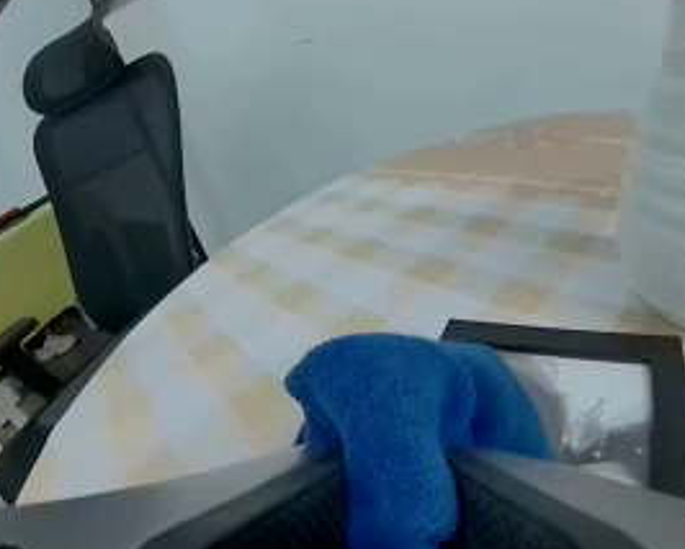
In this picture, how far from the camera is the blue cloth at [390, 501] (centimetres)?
8.7 cm
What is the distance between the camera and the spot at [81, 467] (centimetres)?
19.7 cm
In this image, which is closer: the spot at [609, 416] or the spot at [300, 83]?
the spot at [609, 416]
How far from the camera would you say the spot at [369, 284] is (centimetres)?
26.6 cm
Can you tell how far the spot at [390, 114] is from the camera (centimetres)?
104.7 cm
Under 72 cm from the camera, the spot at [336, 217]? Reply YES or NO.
YES
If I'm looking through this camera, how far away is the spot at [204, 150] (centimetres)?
133.0 cm
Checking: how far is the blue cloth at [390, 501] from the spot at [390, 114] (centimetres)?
109.4 cm
